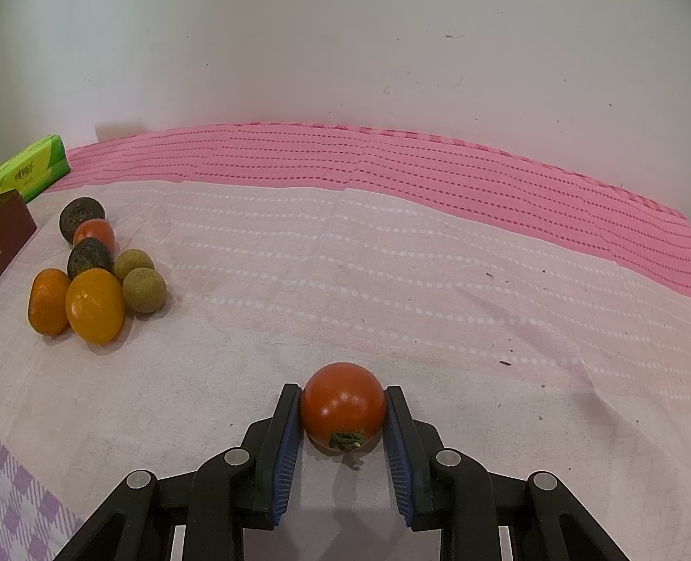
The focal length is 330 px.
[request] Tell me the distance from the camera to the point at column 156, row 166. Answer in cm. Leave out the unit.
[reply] 29.0
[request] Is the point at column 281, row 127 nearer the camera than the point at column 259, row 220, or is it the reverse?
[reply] point at column 259, row 220
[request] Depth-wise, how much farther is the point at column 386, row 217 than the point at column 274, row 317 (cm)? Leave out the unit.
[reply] 6.1
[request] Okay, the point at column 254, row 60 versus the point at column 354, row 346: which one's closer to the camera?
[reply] point at column 354, row 346
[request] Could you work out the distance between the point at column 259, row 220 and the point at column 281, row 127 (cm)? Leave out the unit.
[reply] 18.3
